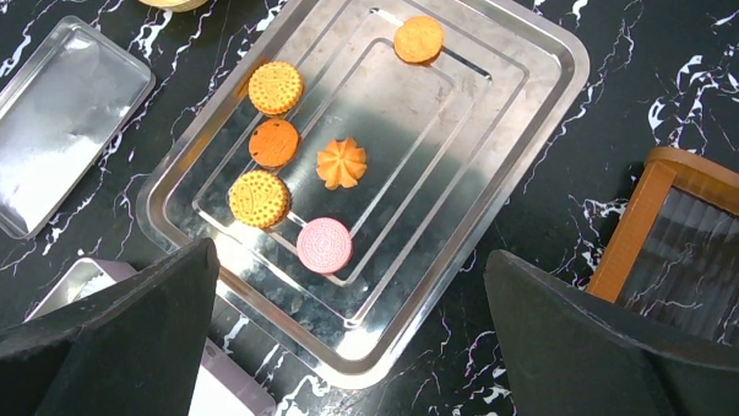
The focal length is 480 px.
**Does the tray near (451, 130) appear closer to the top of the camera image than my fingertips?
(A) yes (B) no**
A

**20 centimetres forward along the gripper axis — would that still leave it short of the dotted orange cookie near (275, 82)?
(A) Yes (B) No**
A

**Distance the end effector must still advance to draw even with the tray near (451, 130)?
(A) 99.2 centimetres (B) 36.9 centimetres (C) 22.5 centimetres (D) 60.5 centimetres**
C

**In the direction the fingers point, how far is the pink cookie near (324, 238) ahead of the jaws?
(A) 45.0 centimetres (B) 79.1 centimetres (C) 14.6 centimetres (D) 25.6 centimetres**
C

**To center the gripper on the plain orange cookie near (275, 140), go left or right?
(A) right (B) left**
B

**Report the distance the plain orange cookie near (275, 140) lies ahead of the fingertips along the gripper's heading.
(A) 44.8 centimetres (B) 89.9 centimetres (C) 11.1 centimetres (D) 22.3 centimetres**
D

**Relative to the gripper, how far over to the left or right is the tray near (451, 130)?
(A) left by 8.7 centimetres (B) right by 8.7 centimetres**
B

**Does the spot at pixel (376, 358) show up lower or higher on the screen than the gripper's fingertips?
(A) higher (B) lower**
B

